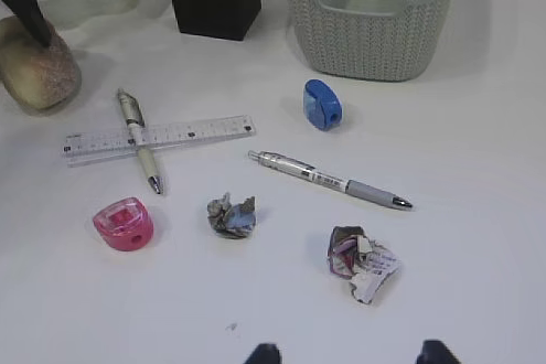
1. Give the true size of the small paper wad at 360,259 along its longest axis. Round it.
Around 2 inches.
2. How far do you reckon the translucent pink plastic sharpener at 124,223 is from the small paper wad at 360,259? Round it.
Around 7 inches.
3. Which would the camera see as farther away: the small paper wad at 360,259 or the pen at 274,160?
The pen.
